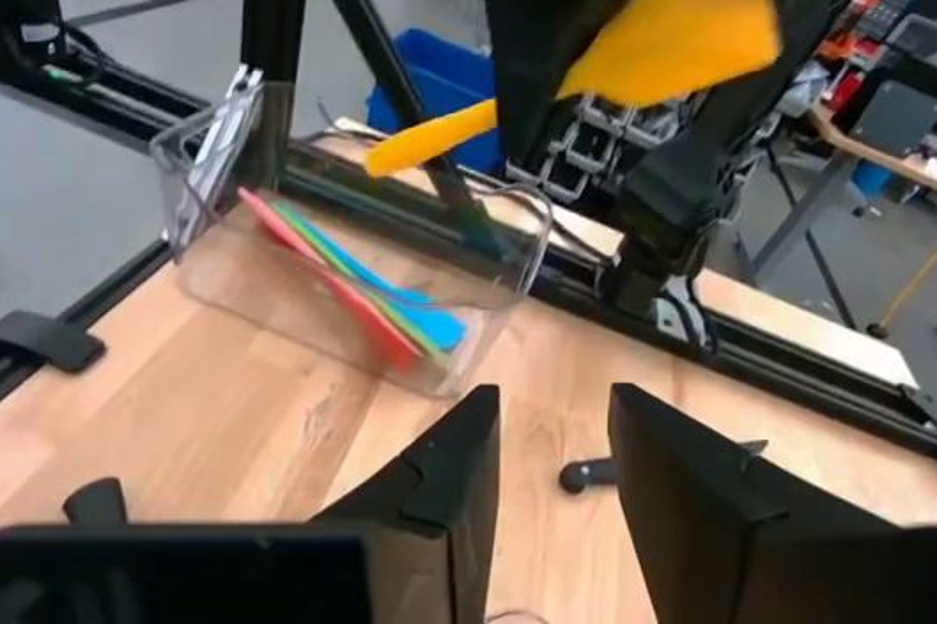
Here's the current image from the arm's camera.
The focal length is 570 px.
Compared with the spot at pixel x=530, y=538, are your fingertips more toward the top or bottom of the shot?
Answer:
top
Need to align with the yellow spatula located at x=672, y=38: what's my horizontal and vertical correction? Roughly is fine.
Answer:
5 cm to the right, 7 cm up
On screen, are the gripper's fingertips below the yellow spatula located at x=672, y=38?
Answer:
yes
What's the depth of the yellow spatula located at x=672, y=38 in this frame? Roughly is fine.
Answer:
20 cm
